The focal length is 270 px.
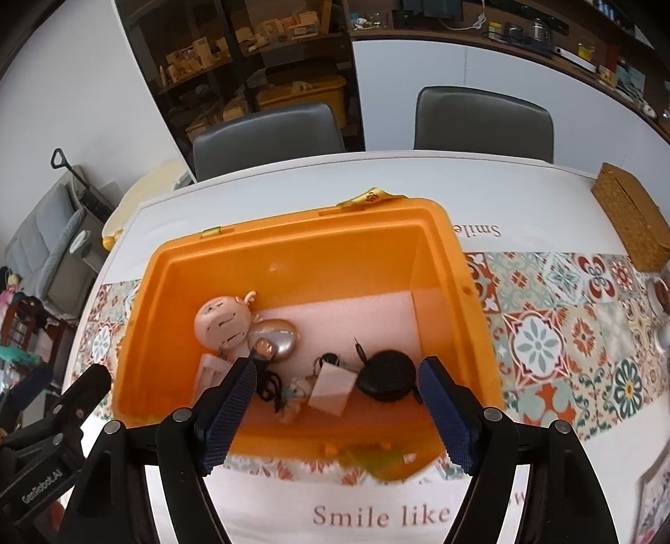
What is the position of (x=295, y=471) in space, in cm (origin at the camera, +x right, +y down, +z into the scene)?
(-4.4, 21.2, 22.4)

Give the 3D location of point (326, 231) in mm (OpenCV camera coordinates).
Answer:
(-8, -36, 231)

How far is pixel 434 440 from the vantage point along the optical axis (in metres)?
0.12

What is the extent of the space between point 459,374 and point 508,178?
48.5 cm

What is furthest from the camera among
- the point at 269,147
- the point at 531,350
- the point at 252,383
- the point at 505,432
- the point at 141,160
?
the point at 141,160

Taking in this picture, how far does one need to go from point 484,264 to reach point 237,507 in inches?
17.83

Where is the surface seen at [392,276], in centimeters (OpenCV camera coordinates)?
(6.2, 0.4, 28.4)

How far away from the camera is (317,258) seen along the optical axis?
257 millimetres

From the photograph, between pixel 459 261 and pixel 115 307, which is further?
pixel 115 307

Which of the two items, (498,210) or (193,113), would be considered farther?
(193,113)

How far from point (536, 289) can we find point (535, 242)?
0.10 meters

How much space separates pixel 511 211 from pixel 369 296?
31.5 centimetres

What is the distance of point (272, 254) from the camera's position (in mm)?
248

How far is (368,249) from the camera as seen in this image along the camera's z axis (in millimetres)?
248

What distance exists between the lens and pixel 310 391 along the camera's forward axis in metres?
0.25

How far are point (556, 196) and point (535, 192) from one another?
6.1 cm

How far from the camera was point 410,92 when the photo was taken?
2.512 feet

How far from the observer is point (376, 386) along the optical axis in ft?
0.77

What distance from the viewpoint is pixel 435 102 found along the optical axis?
1.564 feet

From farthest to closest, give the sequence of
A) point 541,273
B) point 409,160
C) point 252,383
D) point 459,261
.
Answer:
point 409,160
point 541,273
point 459,261
point 252,383

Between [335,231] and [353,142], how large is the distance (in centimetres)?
100.0

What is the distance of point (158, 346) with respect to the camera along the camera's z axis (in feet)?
0.69

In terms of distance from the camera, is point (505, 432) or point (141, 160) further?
point (141, 160)
